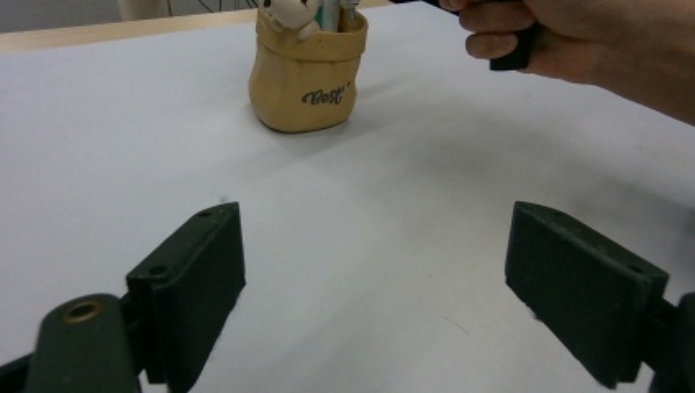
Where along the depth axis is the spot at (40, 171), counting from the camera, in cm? 20.7 centimetres
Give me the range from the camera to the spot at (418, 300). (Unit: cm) 18.6 centimetres
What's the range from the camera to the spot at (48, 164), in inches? 8.3 inches
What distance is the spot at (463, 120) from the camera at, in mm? 336 millimetres
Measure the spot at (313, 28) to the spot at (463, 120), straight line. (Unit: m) 0.176 metres
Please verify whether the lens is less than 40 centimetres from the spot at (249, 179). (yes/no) yes
